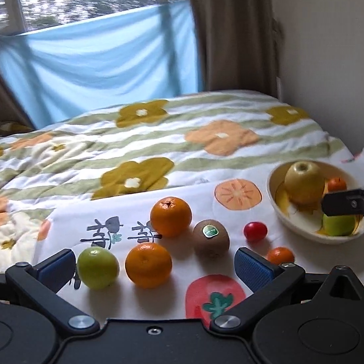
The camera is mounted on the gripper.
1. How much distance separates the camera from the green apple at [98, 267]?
29.2 centimetres.
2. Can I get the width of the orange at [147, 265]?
5.9 centimetres.
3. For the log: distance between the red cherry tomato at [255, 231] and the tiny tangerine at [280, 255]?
5.6 centimetres.
